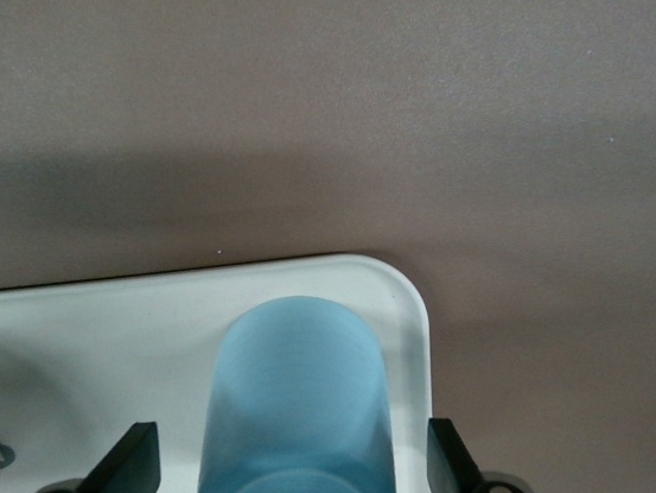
Give the pixel coordinates of the light blue cup. Write not visible for anything that's not in the picture. (297, 416)
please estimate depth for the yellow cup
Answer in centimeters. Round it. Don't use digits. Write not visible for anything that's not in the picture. not visible
the depth at the beige tray near (83, 335) (centimeters)? Round it. Don't use digits. Write not visible for anything that's not in the picture. Twenty centimetres
